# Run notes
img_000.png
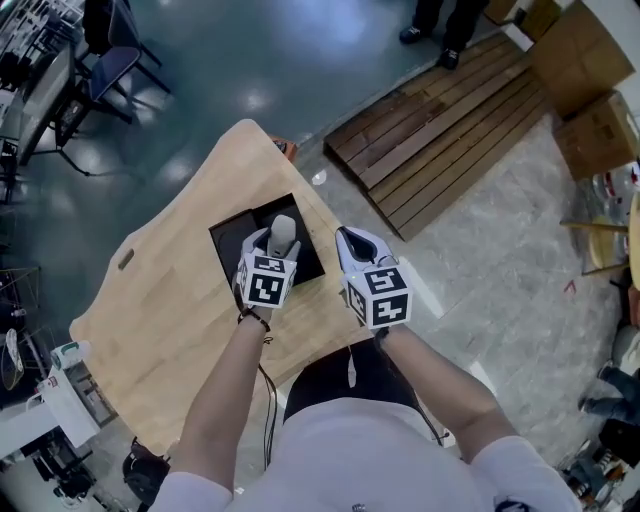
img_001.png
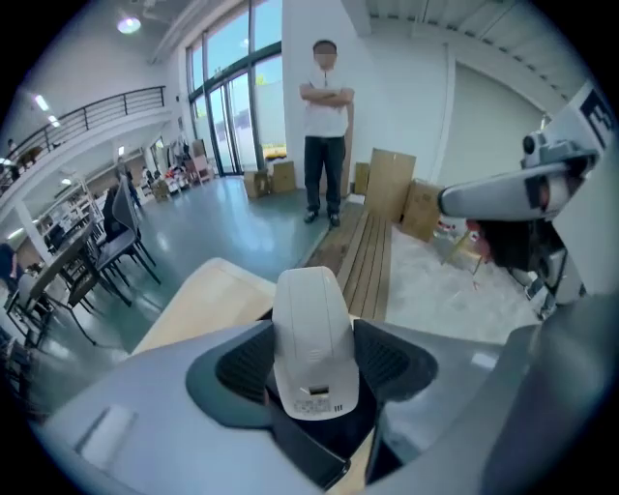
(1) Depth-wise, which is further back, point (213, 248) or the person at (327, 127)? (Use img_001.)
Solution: Point (213, 248).
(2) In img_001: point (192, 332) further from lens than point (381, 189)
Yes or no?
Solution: No.
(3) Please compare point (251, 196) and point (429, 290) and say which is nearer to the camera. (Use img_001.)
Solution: Point (429, 290).
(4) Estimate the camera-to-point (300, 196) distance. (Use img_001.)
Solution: Around 2.05 m.
